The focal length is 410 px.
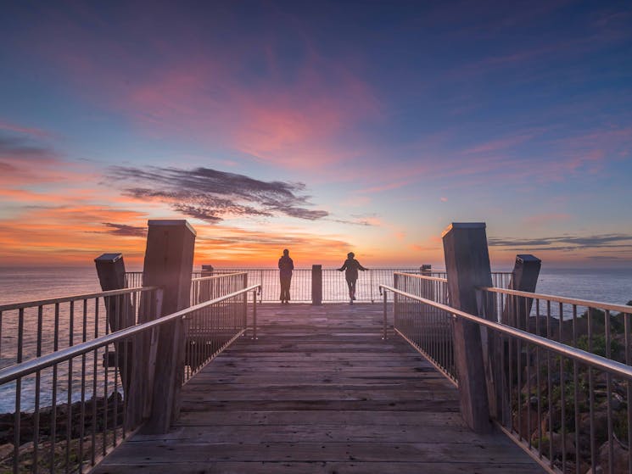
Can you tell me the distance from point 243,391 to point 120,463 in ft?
6.32

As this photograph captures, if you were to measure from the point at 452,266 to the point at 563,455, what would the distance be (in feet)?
6.63

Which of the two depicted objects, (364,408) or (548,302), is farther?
(364,408)

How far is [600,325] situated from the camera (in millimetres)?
15656

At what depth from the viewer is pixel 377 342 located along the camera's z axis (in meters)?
8.12

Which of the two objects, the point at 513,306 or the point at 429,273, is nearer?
the point at 513,306

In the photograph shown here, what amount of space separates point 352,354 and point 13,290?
63.2m

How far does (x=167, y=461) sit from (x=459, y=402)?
3071 mm

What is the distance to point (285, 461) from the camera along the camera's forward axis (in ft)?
10.8

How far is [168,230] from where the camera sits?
4383 mm

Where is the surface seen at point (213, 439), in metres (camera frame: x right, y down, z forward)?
(-0.93, 1.83, 3.69)

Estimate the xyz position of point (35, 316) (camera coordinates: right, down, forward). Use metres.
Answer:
(-24.13, 6.85, 35.12)

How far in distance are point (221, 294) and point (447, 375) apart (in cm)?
436

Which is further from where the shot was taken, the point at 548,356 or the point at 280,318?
the point at 280,318

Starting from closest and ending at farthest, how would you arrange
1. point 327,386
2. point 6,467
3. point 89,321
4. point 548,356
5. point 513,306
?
point 548,356, point 513,306, point 327,386, point 6,467, point 89,321

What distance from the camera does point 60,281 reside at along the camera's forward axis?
253ft

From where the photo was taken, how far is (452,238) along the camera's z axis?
4.34m

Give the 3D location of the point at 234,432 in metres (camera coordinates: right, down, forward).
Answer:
(-0.77, 1.85, 3.87)

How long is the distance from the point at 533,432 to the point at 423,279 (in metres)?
3.54

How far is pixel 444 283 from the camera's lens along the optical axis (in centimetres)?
692

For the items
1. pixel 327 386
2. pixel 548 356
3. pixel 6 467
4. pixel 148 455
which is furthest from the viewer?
pixel 6 467

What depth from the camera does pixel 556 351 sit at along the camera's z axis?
2506 millimetres

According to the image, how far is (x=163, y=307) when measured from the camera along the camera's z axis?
4.29 m
